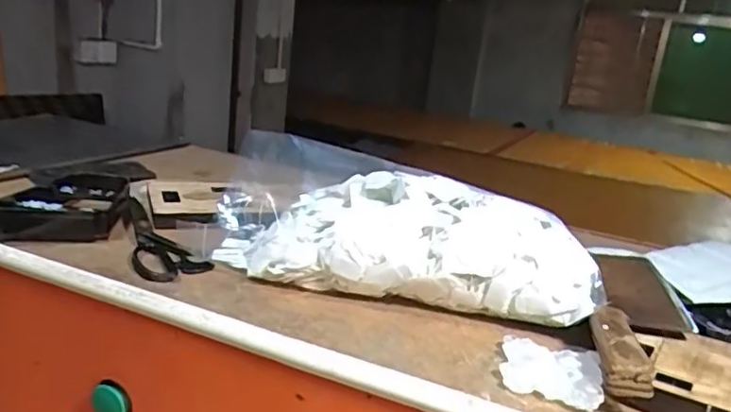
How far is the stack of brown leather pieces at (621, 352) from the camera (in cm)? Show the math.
Edge pixels: (609, 305), (632, 397)
Physical size: about 7.5 cm
Apparent size = sqrt((632 - 609)^2 + (397 - 305)^2) = 95 px
Focal length: about 610 px
Depth = focal length * physical size / apparent size = 610 * 7.5 / 95 = 48.2 cm
